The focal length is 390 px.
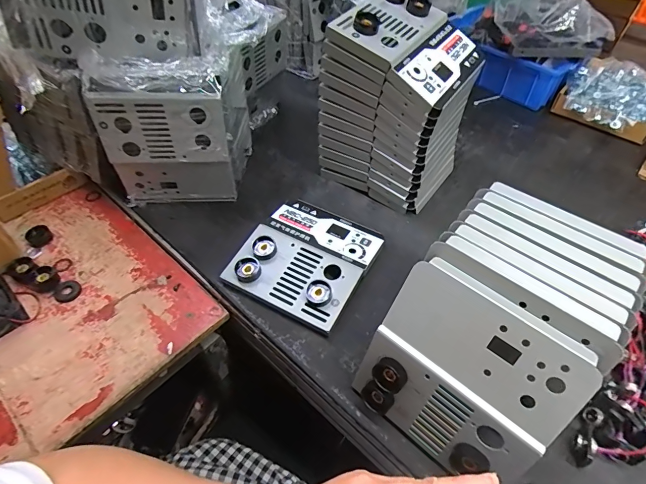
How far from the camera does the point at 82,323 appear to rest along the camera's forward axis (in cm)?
48.7

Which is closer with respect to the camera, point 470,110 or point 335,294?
point 335,294

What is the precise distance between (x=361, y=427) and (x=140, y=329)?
0.291m

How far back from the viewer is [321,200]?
0.592 m

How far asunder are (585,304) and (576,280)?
0.073 ft

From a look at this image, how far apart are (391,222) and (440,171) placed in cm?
11.9

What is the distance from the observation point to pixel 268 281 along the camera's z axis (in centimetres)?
47.4

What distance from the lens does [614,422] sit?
370 millimetres

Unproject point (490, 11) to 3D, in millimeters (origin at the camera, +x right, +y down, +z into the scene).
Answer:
(328, -450, 748)

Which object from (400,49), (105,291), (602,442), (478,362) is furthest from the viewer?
(105,291)

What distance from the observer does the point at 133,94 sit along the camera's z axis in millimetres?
462

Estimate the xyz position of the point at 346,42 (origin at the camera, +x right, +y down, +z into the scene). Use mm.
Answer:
(28, -232, 449)

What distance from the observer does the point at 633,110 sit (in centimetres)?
70.3

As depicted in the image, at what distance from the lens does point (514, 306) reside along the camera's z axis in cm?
29.9

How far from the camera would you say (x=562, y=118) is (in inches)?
30.20

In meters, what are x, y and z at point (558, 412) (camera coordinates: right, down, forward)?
(0.174, 0.125, 0.281)

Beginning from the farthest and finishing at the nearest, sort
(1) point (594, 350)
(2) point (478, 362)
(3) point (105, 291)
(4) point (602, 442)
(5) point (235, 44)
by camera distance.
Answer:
(5) point (235, 44)
(3) point (105, 291)
(4) point (602, 442)
(2) point (478, 362)
(1) point (594, 350)

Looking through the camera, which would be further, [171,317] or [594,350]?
[171,317]

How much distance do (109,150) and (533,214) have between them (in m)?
0.507

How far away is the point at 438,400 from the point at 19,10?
615mm

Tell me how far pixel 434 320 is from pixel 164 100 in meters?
0.398

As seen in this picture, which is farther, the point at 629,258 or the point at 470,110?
the point at 470,110

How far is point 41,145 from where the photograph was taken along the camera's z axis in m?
0.587
